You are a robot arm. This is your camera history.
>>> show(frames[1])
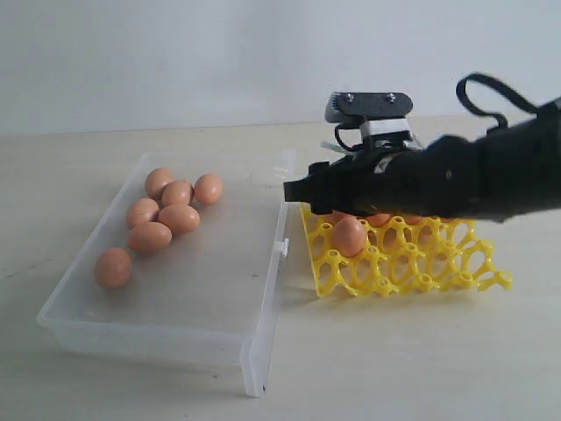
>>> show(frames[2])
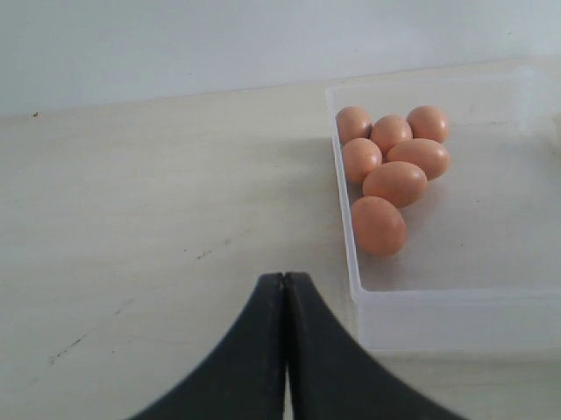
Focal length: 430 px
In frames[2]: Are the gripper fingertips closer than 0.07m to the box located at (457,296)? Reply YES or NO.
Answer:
NO
